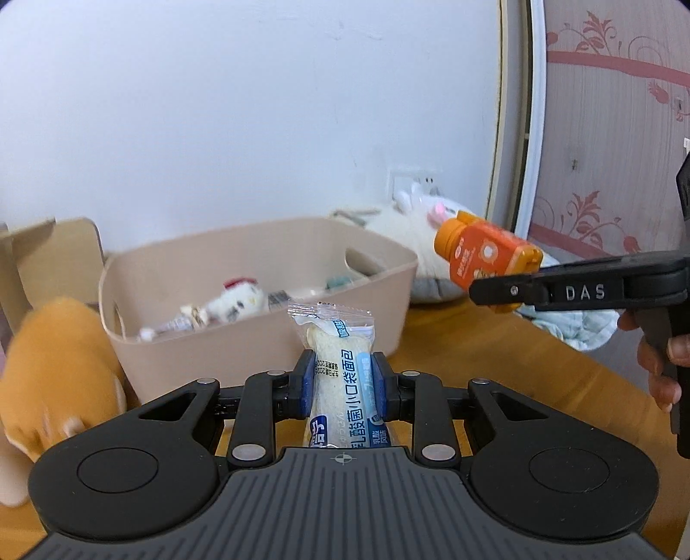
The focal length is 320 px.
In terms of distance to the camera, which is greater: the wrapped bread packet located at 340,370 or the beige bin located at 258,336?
the beige bin
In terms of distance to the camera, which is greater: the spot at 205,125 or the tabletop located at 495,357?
the spot at 205,125
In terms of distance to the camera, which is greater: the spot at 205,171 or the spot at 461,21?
the spot at 461,21
